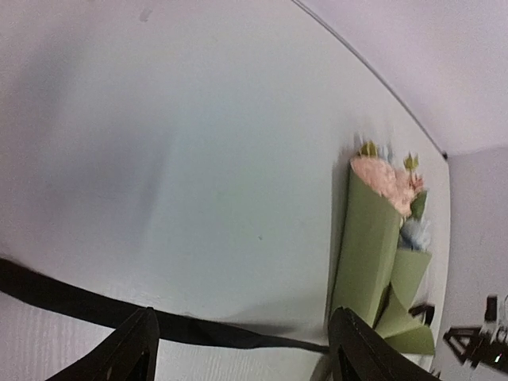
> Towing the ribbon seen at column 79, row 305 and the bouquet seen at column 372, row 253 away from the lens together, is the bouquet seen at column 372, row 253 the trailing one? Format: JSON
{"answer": "no"}
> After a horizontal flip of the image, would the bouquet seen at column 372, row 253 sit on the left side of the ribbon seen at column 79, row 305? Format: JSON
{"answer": "yes"}
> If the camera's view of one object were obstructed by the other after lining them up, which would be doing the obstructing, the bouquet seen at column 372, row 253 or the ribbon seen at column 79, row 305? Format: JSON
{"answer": "the ribbon"}
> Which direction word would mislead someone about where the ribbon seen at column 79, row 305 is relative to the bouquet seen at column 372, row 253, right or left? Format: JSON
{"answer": "right"}
